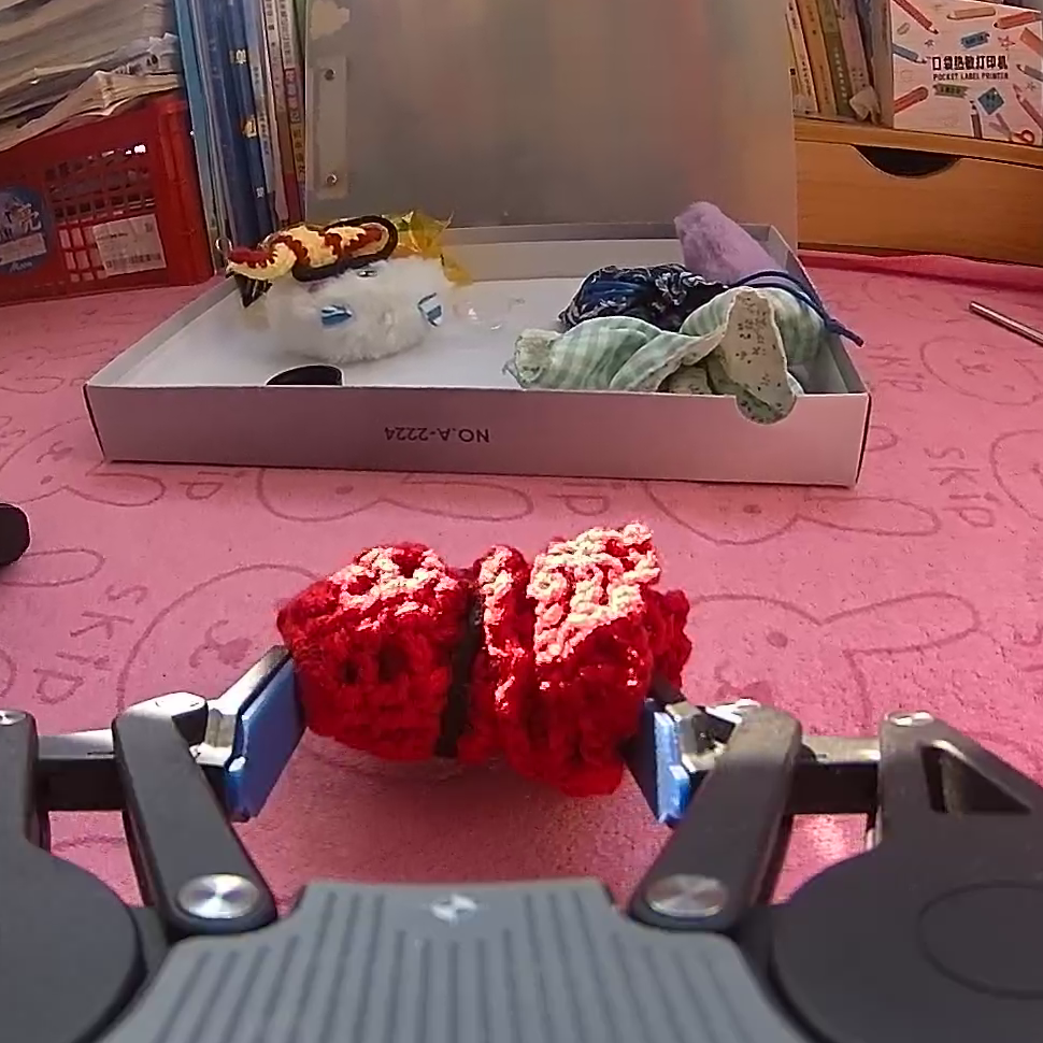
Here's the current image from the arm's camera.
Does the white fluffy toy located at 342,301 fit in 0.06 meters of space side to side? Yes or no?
No.
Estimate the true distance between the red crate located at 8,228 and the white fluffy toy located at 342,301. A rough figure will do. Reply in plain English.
distance from the red crate located at 8,228 to the white fluffy toy located at 342,301 is roughly 0.40 meters
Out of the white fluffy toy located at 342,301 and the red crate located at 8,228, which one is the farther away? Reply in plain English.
Between the white fluffy toy located at 342,301 and the red crate located at 8,228, the object deeper in the scene is the red crate.
